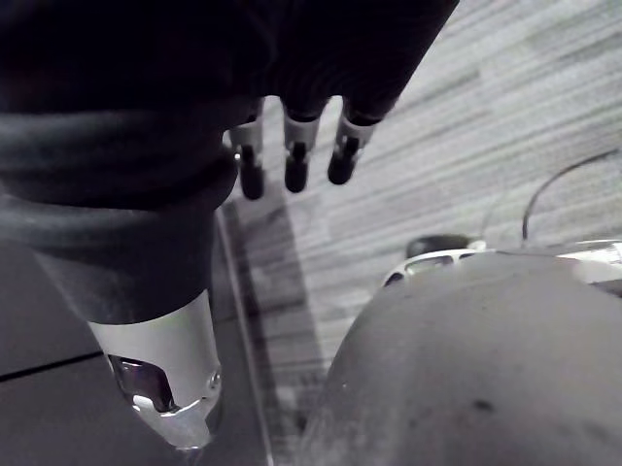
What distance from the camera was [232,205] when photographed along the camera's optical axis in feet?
2.54

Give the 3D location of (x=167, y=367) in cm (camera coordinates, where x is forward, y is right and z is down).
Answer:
(6.6, -3.1, 2.8)

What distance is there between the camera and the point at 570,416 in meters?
0.07

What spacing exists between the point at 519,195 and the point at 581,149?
11.0 cm

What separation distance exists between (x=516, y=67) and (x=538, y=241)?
30.1cm

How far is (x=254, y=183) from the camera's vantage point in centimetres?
13.8

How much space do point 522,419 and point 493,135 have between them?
57.2 cm

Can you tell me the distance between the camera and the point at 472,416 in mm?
84

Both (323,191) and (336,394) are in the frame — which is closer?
(336,394)

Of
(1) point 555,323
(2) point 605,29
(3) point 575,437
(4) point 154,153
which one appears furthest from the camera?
(2) point 605,29

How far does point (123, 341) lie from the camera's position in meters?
0.06

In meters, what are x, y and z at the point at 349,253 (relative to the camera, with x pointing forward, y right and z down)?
(0.638, 0.099, 0.023)

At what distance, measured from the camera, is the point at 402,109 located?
57.7 centimetres

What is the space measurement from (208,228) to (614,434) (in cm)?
10.9

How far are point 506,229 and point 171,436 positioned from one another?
23.44 inches

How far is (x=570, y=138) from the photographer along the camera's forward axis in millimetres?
474

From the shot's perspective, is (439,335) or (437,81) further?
(437,81)

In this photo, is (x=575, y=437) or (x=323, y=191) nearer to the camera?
(x=575, y=437)

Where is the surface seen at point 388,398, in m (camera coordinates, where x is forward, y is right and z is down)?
(0.101, 0.029, 0.054)

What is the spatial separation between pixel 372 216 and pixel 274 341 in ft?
1.30

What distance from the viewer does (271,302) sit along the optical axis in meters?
0.74

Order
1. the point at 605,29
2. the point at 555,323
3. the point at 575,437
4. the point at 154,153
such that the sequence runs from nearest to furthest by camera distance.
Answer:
the point at 154,153
the point at 575,437
the point at 555,323
the point at 605,29

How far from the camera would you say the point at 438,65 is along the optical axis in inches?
21.50
